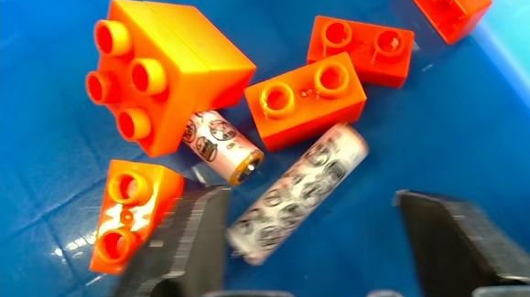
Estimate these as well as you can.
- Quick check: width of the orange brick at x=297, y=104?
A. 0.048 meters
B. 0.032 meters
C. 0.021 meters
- C. 0.021 meters
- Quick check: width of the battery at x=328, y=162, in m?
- 0.014 meters
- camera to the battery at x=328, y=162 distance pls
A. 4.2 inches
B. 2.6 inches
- A. 4.2 inches
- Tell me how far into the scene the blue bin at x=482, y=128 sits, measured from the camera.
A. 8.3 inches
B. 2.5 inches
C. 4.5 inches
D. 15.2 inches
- C. 4.5 inches
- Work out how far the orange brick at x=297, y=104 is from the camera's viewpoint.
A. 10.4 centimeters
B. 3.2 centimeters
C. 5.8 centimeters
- A. 10.4 centimeters
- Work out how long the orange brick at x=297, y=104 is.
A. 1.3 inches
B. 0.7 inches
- A. 1.3 inches
